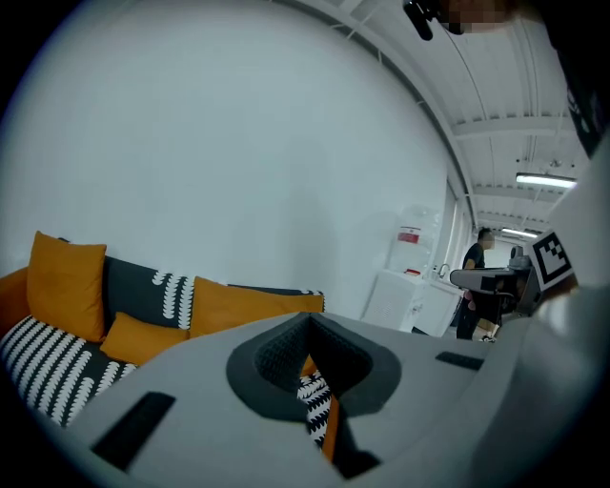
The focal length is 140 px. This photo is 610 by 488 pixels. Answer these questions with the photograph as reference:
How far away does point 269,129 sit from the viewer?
536mm

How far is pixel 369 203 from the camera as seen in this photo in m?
0.845

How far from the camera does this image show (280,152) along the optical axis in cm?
58.1

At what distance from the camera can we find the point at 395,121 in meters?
0.851

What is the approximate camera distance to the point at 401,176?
0.952m

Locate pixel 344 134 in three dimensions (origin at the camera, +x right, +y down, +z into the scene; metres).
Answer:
(0.216, -0.606, 0.694)

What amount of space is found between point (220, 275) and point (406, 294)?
100.1 centimetres

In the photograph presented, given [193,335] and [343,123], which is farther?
[343,123]

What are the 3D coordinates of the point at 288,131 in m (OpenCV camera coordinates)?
(-0.084, -0.515, 0.572)

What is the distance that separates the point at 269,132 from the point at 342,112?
1.565 ft

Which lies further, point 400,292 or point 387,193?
point 387,193

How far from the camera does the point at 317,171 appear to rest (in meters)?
0.670

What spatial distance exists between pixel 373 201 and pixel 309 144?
522mm

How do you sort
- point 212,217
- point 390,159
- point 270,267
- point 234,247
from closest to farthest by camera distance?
point 212,217, point 234,247, point 270,267, point 390,159

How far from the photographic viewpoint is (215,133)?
17.71 inches

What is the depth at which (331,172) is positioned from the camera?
0.703 m

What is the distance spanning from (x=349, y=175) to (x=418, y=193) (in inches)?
33.95

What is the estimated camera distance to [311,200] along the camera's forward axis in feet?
2.243

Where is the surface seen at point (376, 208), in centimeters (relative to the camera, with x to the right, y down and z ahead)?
(46.4, -21.8, 87.9)

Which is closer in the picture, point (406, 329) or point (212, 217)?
point (212, 217)

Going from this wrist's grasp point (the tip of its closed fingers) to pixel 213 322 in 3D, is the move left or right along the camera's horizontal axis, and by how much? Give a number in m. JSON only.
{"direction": "left", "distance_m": 0.312}

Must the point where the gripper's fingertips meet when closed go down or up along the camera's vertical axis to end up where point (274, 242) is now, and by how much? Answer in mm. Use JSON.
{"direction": "up", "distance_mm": 48}

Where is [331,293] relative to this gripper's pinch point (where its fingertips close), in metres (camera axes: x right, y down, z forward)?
(0.141, 0.259, 0.722)

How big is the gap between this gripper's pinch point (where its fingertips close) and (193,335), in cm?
53.7

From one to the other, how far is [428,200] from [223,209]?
1748 millimetres

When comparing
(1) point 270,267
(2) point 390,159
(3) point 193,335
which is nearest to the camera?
(3) point 193,335

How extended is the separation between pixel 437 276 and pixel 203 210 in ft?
7.564
